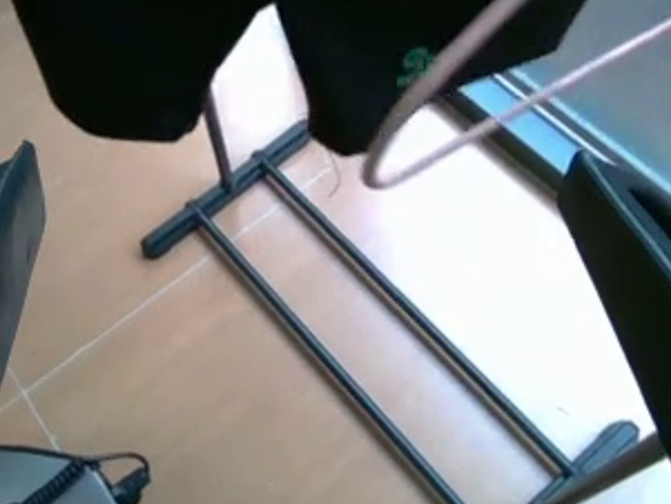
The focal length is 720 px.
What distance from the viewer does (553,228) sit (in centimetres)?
133.0

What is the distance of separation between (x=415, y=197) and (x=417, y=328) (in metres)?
0.254

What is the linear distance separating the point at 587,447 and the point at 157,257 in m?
0.791

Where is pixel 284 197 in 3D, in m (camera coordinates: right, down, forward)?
(-0.101, -0.107, 1.384)

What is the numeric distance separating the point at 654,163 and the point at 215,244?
83.1cm

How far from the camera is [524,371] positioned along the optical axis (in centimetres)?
122.4

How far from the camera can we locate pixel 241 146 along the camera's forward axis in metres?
1.438

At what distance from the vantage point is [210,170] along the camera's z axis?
4.663 feet

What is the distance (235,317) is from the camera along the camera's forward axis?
50.45 inches

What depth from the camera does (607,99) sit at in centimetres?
135.9

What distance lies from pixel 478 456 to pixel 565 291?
1.050ft

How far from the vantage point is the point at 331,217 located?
1.359 meters

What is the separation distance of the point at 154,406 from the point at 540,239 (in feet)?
2.399

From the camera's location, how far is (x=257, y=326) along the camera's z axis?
127.4 cm

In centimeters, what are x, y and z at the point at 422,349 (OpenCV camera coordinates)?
(14.2, 16.1, 125.0)

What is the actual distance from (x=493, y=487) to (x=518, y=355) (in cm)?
21.5

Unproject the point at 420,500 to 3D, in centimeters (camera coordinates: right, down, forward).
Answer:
(12.5, 37.7, 114.2)

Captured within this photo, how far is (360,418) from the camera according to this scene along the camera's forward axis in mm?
1201
